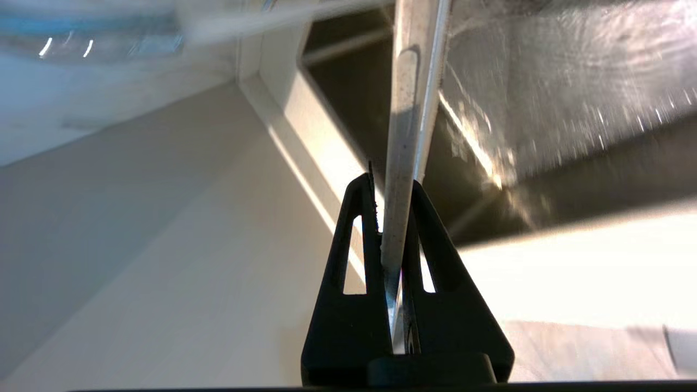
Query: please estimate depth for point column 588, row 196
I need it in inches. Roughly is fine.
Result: 20 in.
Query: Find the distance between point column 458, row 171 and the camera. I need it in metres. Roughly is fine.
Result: 0.66 m.
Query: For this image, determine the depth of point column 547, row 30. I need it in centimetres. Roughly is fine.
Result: 48 cm.
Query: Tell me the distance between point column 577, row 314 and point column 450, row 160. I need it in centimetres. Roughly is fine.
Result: 36 cm.
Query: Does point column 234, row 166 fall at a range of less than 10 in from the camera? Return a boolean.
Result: False
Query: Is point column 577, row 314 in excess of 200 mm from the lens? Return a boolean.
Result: True
